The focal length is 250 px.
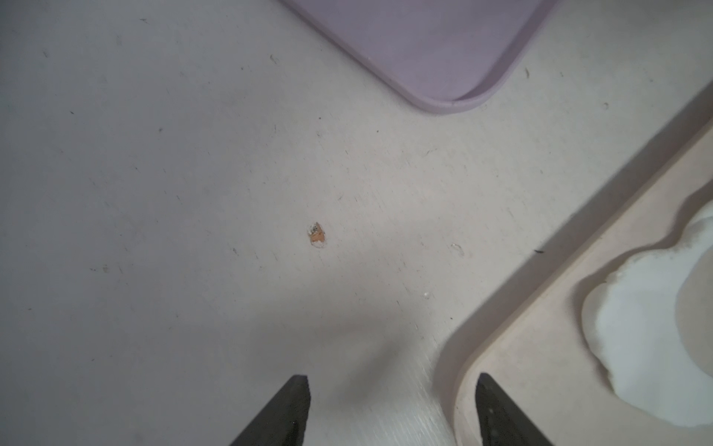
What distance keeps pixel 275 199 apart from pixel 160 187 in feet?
0.206

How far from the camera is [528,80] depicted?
13.7 centimetres

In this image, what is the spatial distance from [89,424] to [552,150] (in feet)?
0.910

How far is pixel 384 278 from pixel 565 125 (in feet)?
0.413

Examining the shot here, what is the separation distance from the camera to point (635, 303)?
0.413ft

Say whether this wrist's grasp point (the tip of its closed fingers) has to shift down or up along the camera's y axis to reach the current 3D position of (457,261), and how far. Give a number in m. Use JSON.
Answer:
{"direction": "up", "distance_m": 0.035}

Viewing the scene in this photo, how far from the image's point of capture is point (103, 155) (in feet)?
0.447

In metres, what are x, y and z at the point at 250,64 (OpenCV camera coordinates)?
(-0.063, -0.085, 0.138)

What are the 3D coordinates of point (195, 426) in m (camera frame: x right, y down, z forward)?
(-0.087, 0.095, 0.127)

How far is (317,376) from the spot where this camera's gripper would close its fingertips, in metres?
0.047

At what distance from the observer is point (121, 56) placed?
140 mm

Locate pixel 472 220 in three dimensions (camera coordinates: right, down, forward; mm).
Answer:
(58, -4, 133)

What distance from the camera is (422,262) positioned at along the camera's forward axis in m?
0.132

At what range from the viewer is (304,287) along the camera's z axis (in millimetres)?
131

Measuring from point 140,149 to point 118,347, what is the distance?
98mm

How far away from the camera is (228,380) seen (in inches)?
5.07

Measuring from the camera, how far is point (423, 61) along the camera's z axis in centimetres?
13.6

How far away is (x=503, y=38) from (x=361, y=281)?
145 millimetres

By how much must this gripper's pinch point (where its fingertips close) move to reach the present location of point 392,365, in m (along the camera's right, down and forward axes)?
(0.015, 0.015, 0.034)

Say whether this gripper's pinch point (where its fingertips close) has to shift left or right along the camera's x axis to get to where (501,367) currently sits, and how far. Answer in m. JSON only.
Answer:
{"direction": "right", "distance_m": 0.070}

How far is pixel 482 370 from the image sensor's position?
0.415ft

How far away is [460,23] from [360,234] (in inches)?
4.79
